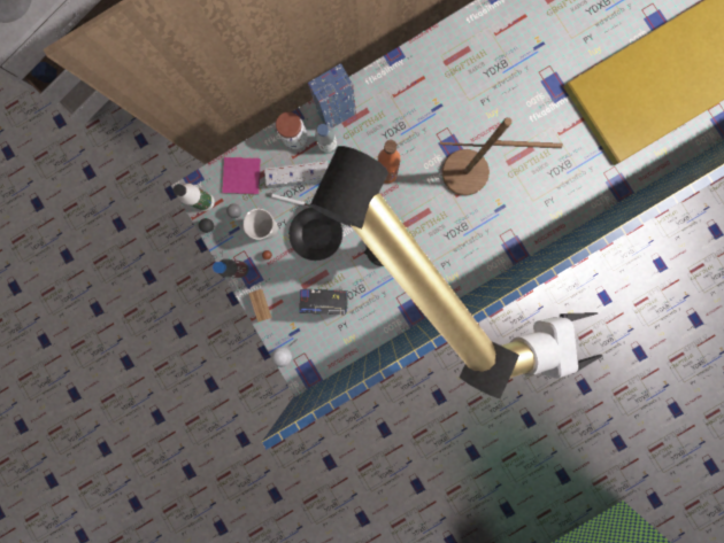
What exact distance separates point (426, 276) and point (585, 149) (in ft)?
2.91

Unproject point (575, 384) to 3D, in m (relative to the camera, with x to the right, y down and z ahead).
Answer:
(0.978, 0.516, 1.713)

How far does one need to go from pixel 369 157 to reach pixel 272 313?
768mm

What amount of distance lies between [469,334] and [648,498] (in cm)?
186.0

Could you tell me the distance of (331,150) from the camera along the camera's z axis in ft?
3.58

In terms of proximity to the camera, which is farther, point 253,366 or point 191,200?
point 253,366

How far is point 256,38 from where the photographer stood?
1180mm

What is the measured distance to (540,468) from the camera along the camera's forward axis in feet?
5.61

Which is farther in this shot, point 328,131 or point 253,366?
point 253,366

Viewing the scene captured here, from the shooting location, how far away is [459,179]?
108.0 centimetres

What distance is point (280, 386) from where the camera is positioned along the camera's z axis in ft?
5.77

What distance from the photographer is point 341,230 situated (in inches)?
42.71

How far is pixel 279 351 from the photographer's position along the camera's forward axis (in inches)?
41.29

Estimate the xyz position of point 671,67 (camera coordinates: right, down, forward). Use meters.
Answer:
(0.881, -0.583, 1.056)

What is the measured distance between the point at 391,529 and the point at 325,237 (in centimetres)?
145.5

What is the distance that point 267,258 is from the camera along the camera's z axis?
3.555 ft

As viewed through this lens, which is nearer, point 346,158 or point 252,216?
point 346,158
